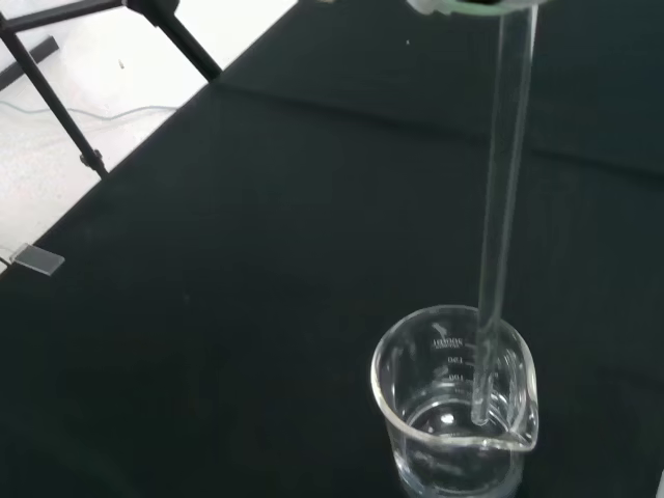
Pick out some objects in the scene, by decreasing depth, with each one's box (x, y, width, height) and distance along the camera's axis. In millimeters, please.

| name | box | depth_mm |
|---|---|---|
| black metal stand | [0, 0, 222, 177] | 644 |
| clear plastic piece | [11, 244, 54, 32] | 491 |
| clear glass beaker | [370, 306, 168, 192] | 306 |

